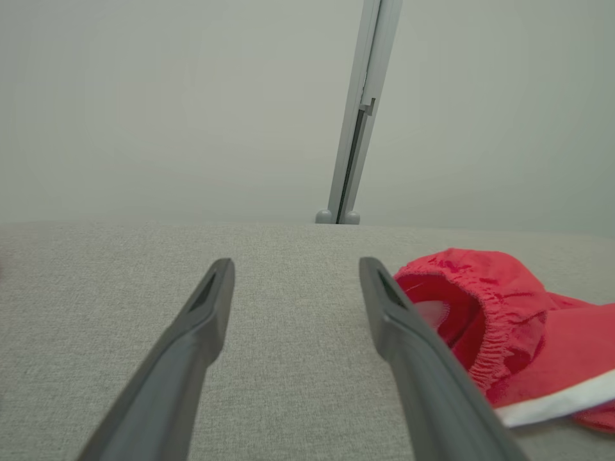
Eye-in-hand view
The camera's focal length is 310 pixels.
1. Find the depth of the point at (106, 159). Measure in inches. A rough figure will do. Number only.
25
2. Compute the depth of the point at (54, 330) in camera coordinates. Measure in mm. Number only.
222
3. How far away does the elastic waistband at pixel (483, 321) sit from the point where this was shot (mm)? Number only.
190
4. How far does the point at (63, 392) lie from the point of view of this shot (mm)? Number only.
184
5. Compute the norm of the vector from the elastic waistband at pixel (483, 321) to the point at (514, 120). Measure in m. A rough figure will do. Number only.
0.73
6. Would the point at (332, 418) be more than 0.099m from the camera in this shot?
Yes.
